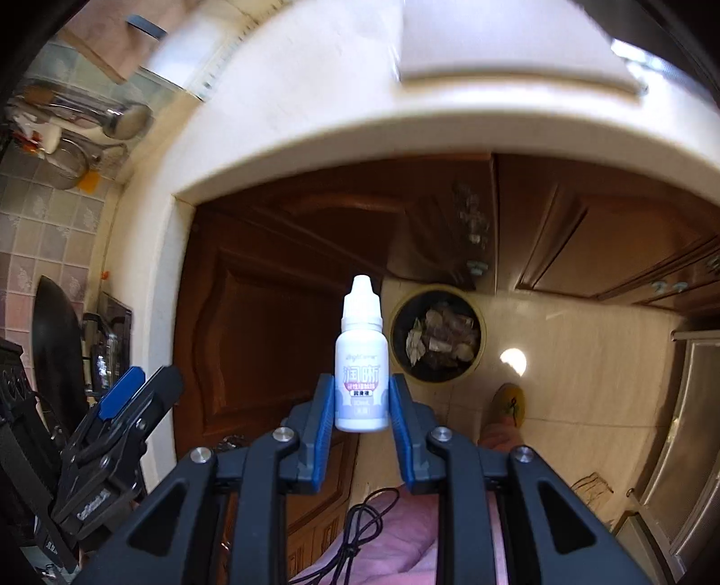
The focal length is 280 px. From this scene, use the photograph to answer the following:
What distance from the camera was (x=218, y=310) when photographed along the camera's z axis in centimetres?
38.5

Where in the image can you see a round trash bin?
(436,335)

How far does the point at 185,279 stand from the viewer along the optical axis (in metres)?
0.32

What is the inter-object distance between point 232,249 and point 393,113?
0.34 metres

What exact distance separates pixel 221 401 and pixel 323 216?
33.1cm

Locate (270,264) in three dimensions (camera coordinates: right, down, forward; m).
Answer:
(-0.161, -0.080, 0.471)

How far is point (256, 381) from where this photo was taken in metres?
0.47

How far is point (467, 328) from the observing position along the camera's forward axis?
692mm

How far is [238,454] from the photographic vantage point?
0.237 feet

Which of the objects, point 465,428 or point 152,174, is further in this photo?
point 465,428

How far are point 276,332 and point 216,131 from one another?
36.9 centimetres

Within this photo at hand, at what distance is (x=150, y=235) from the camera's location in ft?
0.95

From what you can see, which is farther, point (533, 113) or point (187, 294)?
point (187, 294)

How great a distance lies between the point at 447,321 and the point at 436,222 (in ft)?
1.57

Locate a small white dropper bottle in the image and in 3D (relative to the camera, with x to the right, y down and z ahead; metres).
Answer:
(361, 359), at (0.000, 0.022, 0.117)

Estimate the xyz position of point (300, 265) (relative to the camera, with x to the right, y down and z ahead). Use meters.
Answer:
(-0.121, -0.089, 0.544)

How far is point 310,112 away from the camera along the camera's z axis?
16.0cm

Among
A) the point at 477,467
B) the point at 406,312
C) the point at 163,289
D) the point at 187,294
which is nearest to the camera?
the point at 477,467

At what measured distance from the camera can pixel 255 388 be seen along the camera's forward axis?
0.47m
